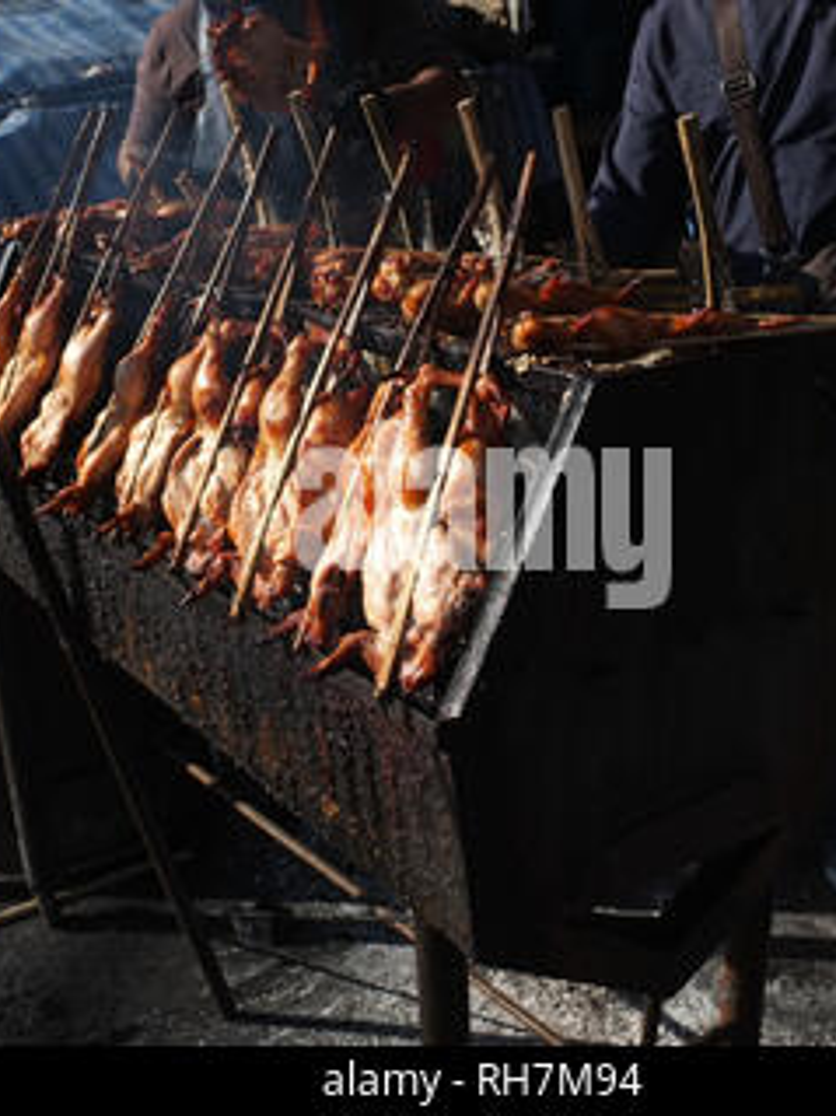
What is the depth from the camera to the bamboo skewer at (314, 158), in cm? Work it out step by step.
Opposite edges: (295, 90), (335, 243)
Real size across the view: about 35.6 cm
Size in the image = sqrt((335 - 295)^2 + (243 - 90)^2) = 158 px
Focal length: about 1390 px
Distance from the camera = focal length * real size / size in the image = 1390 * 35.6 / 158 = 313.2 cm
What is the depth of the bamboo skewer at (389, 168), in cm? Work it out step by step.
Opposite edges: (367, 93), (412, 247)
Real size across the view: about 34.0 cm
Size in the image = sqrt((412 - 367)^2 + (247 - 93)^2) = 160 px
Distance from the camera = focal length * real size / size in the image = 1390 * 34.0 / 160 = 295.4 cm
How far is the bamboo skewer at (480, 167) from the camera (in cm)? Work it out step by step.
Opposite edges: (470, 96), (496, 255)
Real size across the view: about 31.1 cm
Size in the image = sqrt((496 - 470)^2 + (255 - 96)^2) = 161 px
Distance from the camera = focal length * real size / size in the image = 1390 * 31.1 / 161 = 268.5 cm
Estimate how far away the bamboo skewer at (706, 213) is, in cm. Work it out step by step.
Opposite edges: (690, 114), (718, 312)
Real size across the view: about 37.2 cm
Size in the image = sqrt((718 - 690)^2 + (312 - 114)^2) = 200 px
Distance from the camera = focal length * real size / size in the image = 1390 * 37.2 / 200 = 258.5 cm
